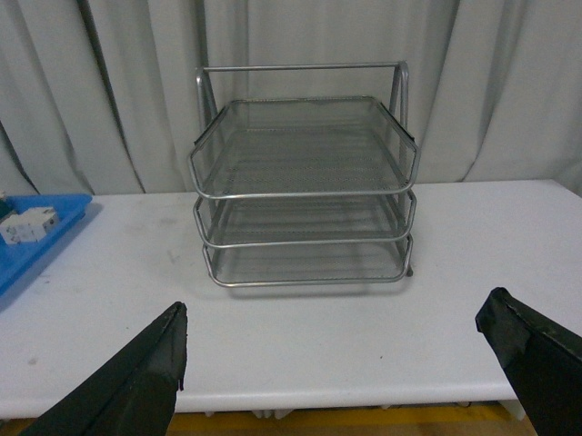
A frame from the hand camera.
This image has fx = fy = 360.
pixel (178, 16) depth: 57.6 centimeters
Euclidean pixel (178, 16)–pixel (211, 52): 7.1 centimeters
pixel (223, 332) depth estimate: 43.8 centimeters
nearer the camera, pixel (211, 52) or pixel (452, 302): Pixel (452, 302)
